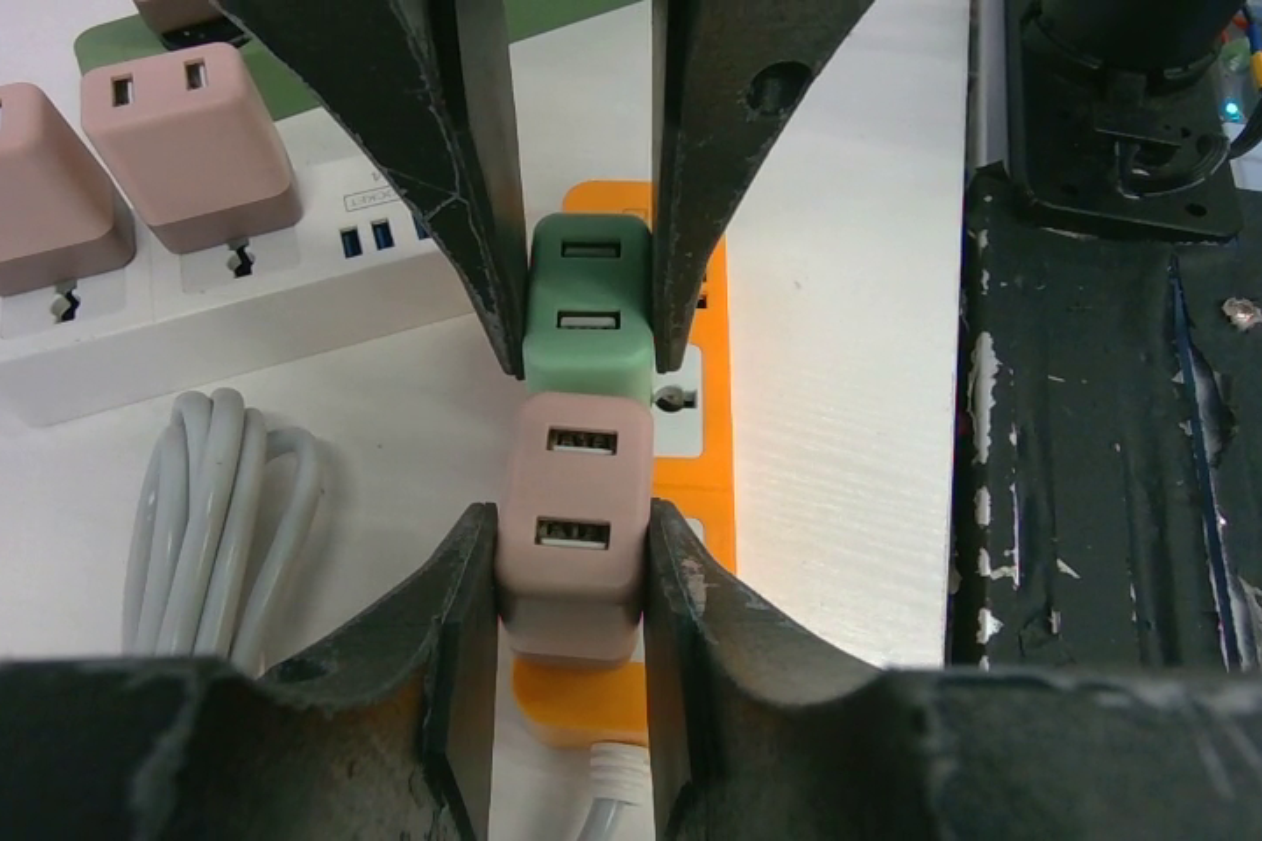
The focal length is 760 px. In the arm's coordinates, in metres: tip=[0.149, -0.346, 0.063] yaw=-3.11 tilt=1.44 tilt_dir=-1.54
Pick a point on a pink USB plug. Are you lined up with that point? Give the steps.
Pink USB plug: pixel (574, 519)
Spot straight below the gripper: (575, 517)
Error right in the picture: about 0.001 m
Error up in the picture: about -0.011 m
Picture right, in the arm's axes = (cos(yaw), sin(yaw)) = (cos(-3.11), sin(-3.11)) = (-1.000, -0.032)
Picture up, in the arm's axes = (-sin(yaw), cos(yaw)) = (0.032, -1.000)
Move = error right * picture right + error up * picture up = 0.001 * (-1.000, -0.032) + (-0.011) * (0.032, -1.000) = (-0.001, 0.011) m
New position = tip + move = (0.149, -0.346) + (-0.001, 0.011) = (0.148, -0.335) m
Length of the move = sqrt((-0.001)^2 + 0.011^2) = 0.011 m
Lined up (within 0.02 m)? 0.011 < 0.02, so yes
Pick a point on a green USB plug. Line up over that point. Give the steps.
Green USB plug: pixel (589, 309)
Spot straight below the gripper: (575, 517)
Error right in the picture: about 0.004 m
Error up in the picture: about 0.033 m
Picture right, in the arm's axes = (cos(yaw), sin(yaw)) = (cos(-3.11), sin(-3.11)) = (-1.000, -0.032)
Picture up, in the arm's axes = (-sin(yaw), cos(yaw)) = (0.032, -1.000)
Move = error right * picture right + error up * picture up = 0.004 * (-1.000, -0.032) + 0.033 * (0.032, -1.000) = (-0.003, -0.033) m
New position = tip + move = (0.149, -0.346) + (-0.003, -0.033) = (0.146, -0.379) m
Length of the move = sqrt((-0.003)^2 + (-0.033)^2) = 0.033 m
Lined up before moving (within 0.02 m)? 0.033 >= 0.02, so no
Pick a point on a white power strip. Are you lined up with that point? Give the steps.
White power strip: pixel (209, 289)
Spot straight below the gripper: (575, 517)
Error right in the picture: about -0.104 m
Error up in the picture: about 0.082 m
Picture right, in the arm's axes = (cos(yaw), sin(yaw)) = (cos(-3.11), sin(-3.11)) = (-1.000, -0.032)
Picture up, in the arm's axes = (-sin(yaw), cos(yaw)) = (0.032, -1.000)
Move = error right * picture right + error up * picture up = -0.104 * (-1.000, -0.032) + 0.082 * (0.032, -1.000) = (0.107, -0.079) m
New position = tip + move = (0.149, -0.346) + (0.107, -0.079) = (0.256, -0.425) m
Length of the move = sqrt(0.107^2 + (-0.079)^2) = 0.133 m
Lined up (within 0.02 m)? 0.133 >= 0.02, so no
